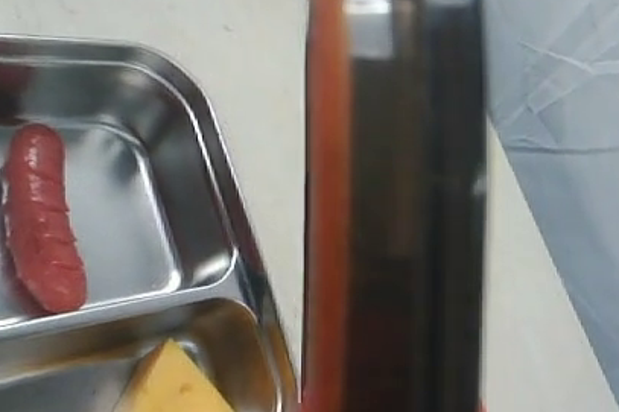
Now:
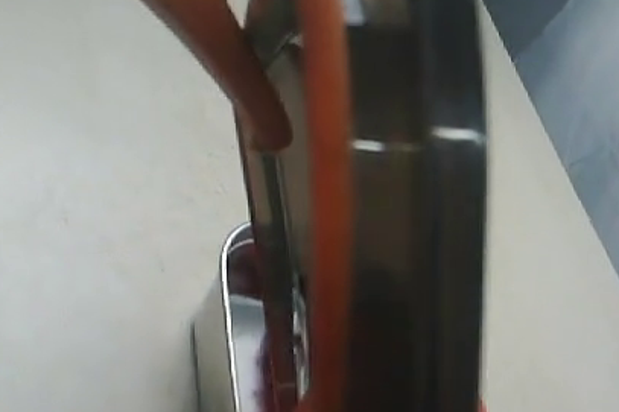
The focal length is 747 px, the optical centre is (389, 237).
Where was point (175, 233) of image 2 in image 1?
out of view
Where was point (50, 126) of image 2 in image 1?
out of view
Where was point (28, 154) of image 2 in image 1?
out of view
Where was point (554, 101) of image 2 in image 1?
out of view
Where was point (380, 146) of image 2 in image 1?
moved
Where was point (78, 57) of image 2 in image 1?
out of view
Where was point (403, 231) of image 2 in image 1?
moved
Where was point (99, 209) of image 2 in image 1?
out of view
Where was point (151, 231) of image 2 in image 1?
out of view
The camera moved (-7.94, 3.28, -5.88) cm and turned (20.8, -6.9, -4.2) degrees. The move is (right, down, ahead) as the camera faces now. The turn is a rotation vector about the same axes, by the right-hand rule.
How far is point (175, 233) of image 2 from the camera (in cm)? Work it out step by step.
In image 1: out of view, so can't triangulate
Depth by eye ≈ 44.5 cm
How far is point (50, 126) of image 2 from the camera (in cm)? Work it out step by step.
In image 1: out of view, so can't triangulate
Depth by eye ≈ 43.6 cm
